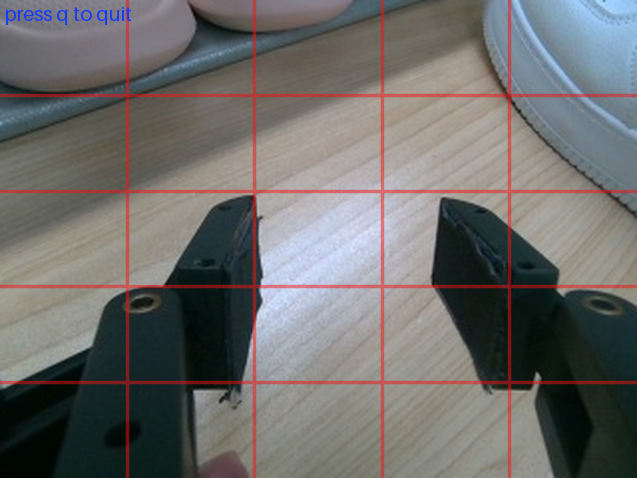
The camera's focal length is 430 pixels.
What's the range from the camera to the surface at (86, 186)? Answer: 16.1 centimeters.
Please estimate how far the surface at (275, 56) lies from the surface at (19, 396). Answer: 19.7 centimeters.
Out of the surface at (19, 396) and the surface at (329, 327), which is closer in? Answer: The surface at (19, 396).
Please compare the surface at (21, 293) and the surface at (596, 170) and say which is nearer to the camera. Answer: The surface at (21, 293).
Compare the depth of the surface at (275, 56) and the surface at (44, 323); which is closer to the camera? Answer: The surface at (44, 323).
